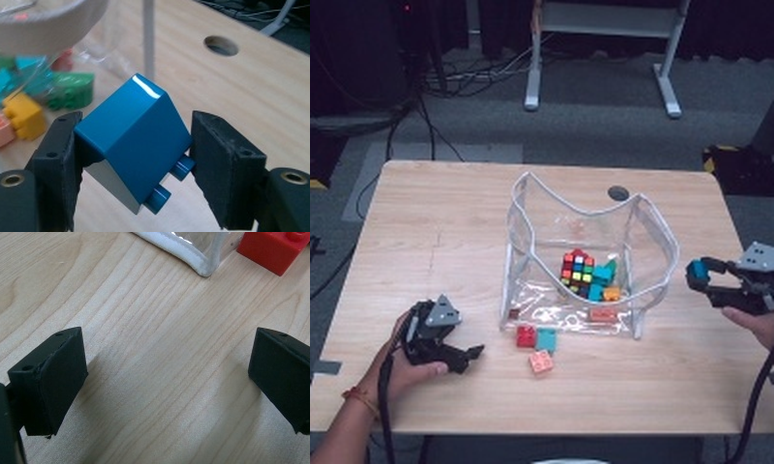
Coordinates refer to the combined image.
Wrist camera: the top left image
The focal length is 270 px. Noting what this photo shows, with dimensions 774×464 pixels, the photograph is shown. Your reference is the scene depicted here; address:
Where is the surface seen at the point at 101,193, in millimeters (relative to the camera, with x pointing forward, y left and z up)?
(212, 44, -63)

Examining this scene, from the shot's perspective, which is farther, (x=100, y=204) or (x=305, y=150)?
(x=305, y=150)

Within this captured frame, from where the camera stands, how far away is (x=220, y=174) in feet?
0.247

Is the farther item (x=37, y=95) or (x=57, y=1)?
(x=57, y=1)

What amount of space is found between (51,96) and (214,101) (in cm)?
17.9

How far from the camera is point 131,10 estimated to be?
41.2cm

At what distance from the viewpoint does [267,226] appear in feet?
0.227

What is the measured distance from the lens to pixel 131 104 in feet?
0.245

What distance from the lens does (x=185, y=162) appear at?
8.6 centimetres

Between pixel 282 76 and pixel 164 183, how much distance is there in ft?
0.779

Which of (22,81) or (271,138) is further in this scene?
(271,138)

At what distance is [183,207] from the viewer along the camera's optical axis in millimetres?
221

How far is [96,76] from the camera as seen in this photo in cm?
29.9

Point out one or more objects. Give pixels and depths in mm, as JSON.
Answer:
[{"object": "blue block", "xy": [134, 141], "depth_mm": 72}]

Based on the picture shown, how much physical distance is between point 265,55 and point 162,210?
0.284 metres

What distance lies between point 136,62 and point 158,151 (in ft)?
0.871

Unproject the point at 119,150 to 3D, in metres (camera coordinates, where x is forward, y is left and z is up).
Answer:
(0.069, 0.009, -0.009)

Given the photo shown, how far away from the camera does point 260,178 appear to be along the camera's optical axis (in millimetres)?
71
